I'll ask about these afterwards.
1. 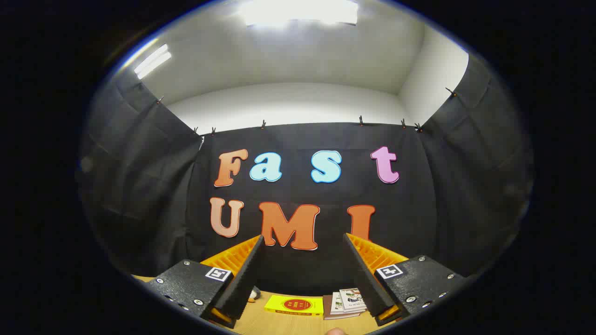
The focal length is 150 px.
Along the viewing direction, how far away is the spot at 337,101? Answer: 206.3 cm.
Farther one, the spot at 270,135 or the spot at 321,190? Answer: The spot at 270,135.
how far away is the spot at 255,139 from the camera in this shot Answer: 119.0 cm.
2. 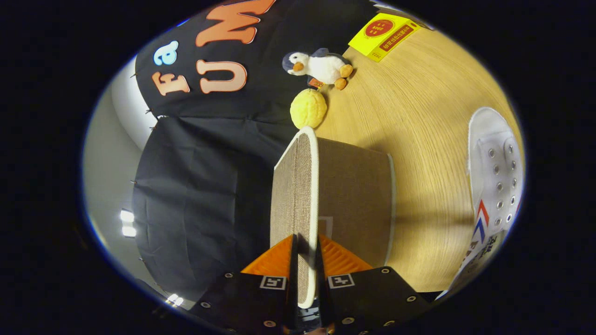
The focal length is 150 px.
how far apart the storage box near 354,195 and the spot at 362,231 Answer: 5.8 cm.
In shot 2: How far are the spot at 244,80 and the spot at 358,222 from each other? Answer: 94.9 cm.
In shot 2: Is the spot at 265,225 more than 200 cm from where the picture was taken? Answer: No.
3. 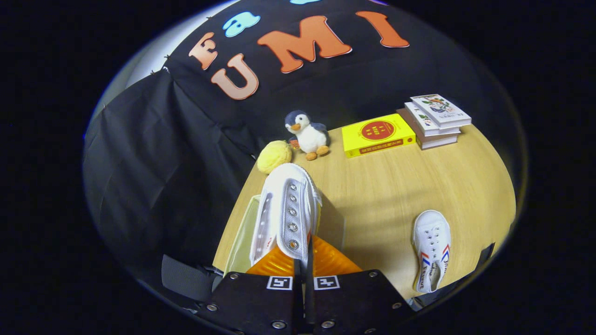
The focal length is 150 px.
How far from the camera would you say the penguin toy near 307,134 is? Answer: 59.1 cm.
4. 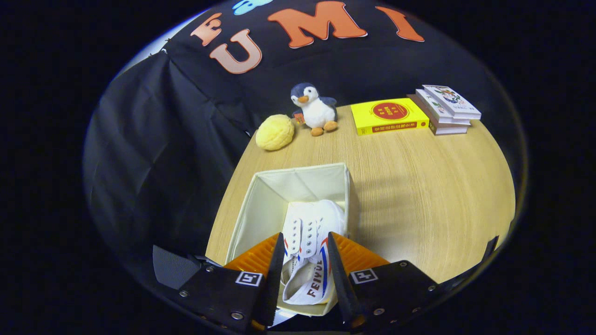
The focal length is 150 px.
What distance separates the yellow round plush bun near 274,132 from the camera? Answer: 54.7 cm.
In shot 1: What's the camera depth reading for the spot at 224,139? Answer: 127.4 cm.
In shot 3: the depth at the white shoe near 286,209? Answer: 13.3 cm.
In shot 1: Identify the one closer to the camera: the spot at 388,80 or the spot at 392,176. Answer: The spot at 392,176.
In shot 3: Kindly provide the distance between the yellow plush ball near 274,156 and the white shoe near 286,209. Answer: 52.3 cm.
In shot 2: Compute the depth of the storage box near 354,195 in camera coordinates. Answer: 18.3 cm.
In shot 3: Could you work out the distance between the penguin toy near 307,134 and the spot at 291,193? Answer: 48.8 cm.
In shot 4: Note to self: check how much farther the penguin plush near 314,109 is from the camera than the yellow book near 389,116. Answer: 8.1 cm.
